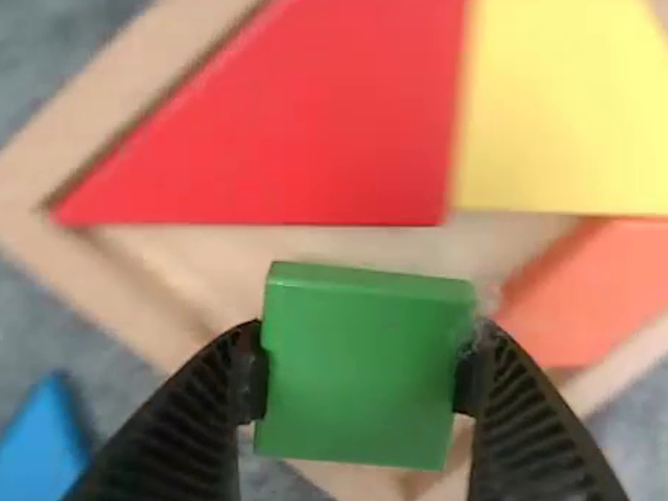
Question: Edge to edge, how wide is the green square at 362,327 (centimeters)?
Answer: 3 cm or so.

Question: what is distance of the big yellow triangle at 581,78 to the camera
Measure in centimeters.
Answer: It's roughly 13 cm from the lens.

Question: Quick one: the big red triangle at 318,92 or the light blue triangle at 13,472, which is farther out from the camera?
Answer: The light blue triangle sits farther back.

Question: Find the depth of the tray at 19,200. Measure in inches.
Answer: It's roughly 4 in from the lens.

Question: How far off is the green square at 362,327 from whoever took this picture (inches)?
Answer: Roughly 5 in.

